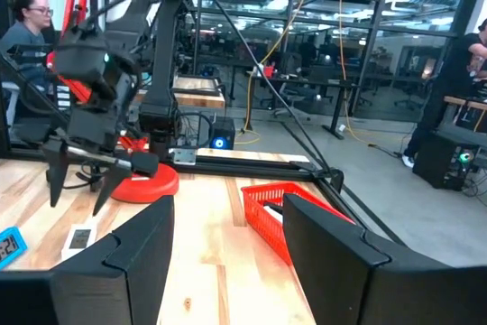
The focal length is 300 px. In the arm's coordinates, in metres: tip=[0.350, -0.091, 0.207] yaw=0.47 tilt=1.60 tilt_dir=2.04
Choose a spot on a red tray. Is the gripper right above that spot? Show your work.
Red tray: at (259, 194)
Going straight down, the gripper lands: below the image
Gap right in the image ≈ 0.093 m
Gap up in the image ≈ 0.369 m
Image right, in the arm's axes = (cos(yaw), sin(yaw)) = (cos(0.47), sin(0.47)) = (0.892, 0.453)
Image up, in the arm's axes = (-sin(yaw), cos(yaw)) = (-0.453, 0.892)
Move = gap right × image right + gap up × image up = 0.093 × (0.892, 0.453) + 0.369 × (-0.453, 0.892) = (-0.084, 0.371) m
Target = tip + move = (0.350, -0.091) + (-0.084, 0.371) = (0.266, 0.280) m
Distance to move = √((-0.084)² + 0.371²) = 0.380 m
Lined up (within 0.02 m)? 0.380 ≥ 0.02, so no
